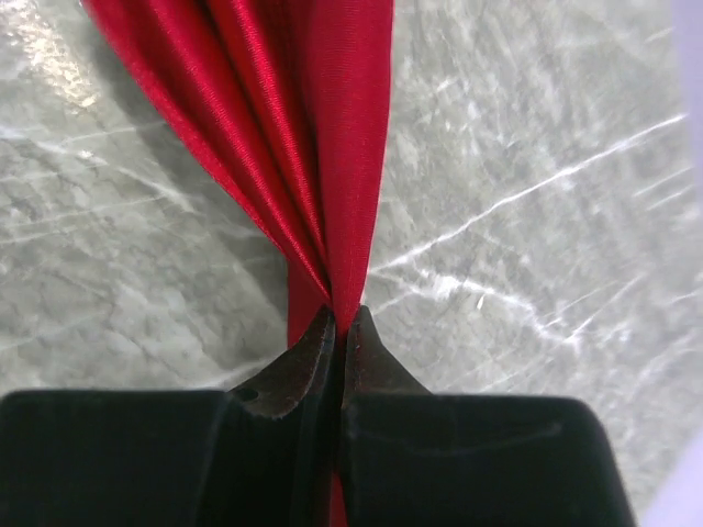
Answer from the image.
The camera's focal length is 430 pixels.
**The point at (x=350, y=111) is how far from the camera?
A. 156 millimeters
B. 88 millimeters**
A

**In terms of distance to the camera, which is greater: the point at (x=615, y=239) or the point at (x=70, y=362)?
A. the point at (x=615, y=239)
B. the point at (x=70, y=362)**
A

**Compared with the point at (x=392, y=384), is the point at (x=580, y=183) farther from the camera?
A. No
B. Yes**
B

